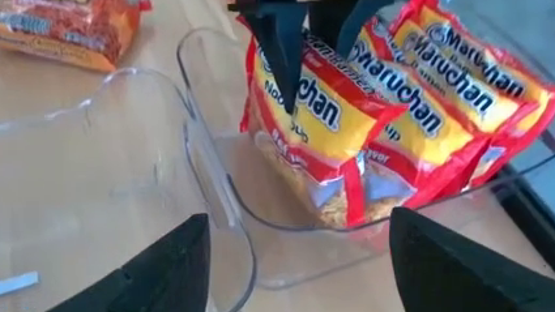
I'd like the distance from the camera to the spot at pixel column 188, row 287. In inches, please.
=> Looks like 3.2in.
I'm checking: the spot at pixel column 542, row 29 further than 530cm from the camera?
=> no
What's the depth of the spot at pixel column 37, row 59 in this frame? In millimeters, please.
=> It's about 400mm away.
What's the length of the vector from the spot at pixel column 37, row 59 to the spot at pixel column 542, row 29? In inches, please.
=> About 94.6in, straight-line.
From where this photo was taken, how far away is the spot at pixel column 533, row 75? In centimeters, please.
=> About 31.3cm from the camera.
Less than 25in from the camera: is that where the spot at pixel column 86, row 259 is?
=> yes
